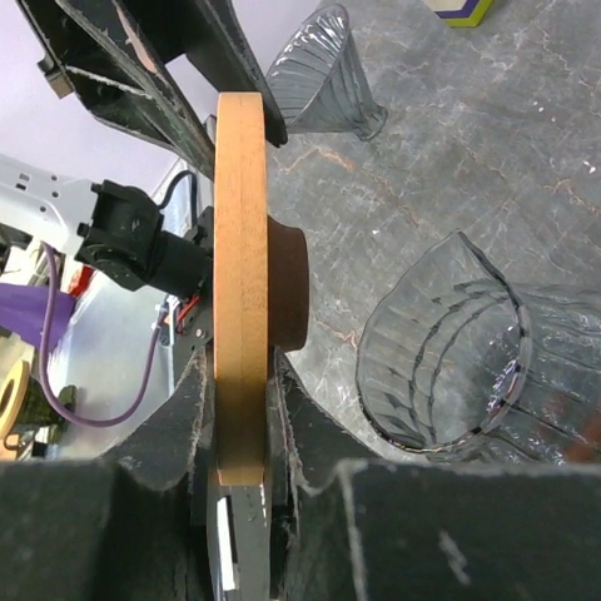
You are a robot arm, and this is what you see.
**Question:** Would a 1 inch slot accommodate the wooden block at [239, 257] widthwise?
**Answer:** yes

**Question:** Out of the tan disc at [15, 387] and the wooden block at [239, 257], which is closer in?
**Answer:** the wooden block

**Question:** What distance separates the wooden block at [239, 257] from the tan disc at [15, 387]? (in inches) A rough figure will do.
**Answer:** 29 inches

